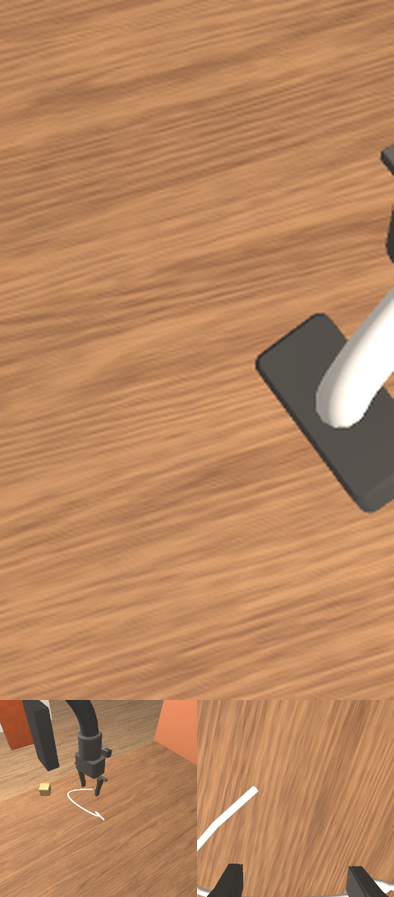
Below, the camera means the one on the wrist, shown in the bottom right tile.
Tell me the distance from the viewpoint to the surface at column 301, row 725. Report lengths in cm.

Looks like 13.5 centimeters.

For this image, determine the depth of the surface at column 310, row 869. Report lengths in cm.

Its depth is about 16.6 centimeters.

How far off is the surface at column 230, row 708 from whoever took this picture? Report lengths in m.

Depth: 0.128 meters.

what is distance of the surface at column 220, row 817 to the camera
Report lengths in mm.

The camera is 144 millimeters from the surface at column 220, row 817.

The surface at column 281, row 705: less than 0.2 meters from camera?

yes

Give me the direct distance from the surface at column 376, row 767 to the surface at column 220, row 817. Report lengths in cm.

I'd say 11.2 centimeters.

